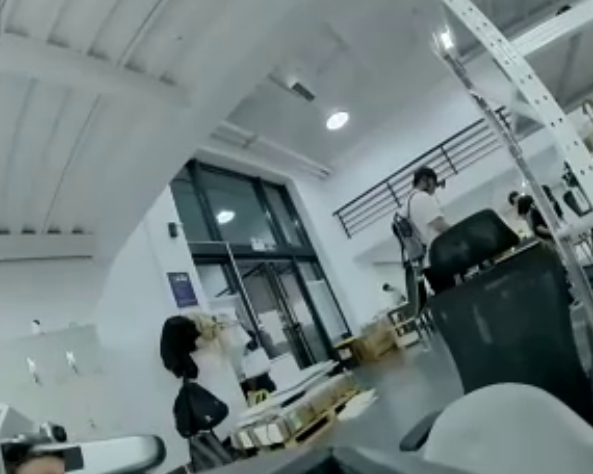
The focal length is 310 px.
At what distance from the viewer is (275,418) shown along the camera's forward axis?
6.901 feet

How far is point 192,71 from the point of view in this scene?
1907mm

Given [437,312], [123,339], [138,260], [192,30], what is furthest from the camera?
[138,260]

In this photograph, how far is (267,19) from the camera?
1.639 meters

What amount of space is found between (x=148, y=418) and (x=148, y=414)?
0.039 m

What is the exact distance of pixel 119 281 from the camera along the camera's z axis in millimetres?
2970

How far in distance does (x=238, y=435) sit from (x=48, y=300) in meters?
2.008

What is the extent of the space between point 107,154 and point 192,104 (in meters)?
0.781

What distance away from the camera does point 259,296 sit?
16.010ft

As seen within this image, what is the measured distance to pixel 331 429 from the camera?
7.356ft

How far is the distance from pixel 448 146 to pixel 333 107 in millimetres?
2549

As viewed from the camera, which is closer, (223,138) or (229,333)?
(229,333)

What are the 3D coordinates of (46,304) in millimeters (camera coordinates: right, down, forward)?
(-2161, 496, 2308)

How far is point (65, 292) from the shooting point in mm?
2497

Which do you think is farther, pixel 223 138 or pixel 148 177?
pixel 223 138

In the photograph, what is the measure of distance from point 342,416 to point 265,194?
491.6 centimetres

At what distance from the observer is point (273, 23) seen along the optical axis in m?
1.632

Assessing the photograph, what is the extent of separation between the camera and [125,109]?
194.3 centimetres

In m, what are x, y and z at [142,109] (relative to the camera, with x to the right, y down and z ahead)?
(-1.027, -0.870, 1.993)

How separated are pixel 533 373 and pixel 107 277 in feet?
11.146

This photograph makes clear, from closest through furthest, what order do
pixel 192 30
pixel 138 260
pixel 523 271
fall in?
pixel 523 271 → pixel 192 30 → pixel 138 260

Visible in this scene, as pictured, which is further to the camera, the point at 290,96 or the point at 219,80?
the point at 290,96

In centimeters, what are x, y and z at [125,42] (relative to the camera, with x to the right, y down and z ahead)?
(-96.8, -111.7, 158.7)
